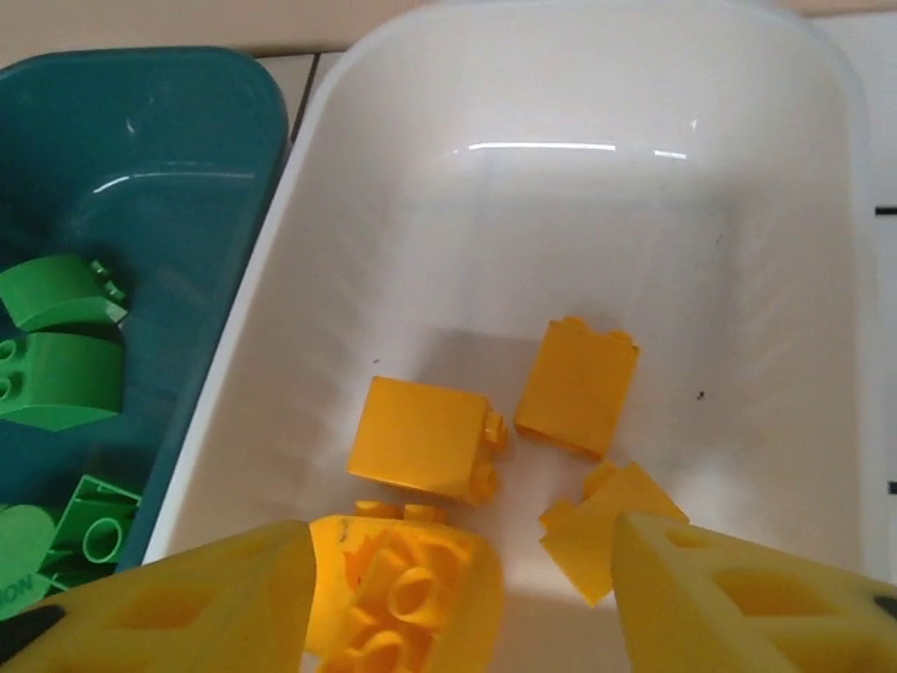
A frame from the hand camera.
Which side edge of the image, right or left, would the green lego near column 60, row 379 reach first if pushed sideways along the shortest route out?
Left
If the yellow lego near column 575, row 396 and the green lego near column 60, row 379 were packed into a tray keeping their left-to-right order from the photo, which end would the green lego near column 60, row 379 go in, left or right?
Left
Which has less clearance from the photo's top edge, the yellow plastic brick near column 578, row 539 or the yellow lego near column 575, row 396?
The yellow lego
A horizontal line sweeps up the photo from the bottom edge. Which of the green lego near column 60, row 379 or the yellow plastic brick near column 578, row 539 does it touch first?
The yellow plastic brick
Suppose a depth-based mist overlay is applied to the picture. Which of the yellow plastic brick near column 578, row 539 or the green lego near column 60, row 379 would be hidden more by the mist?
The green lego
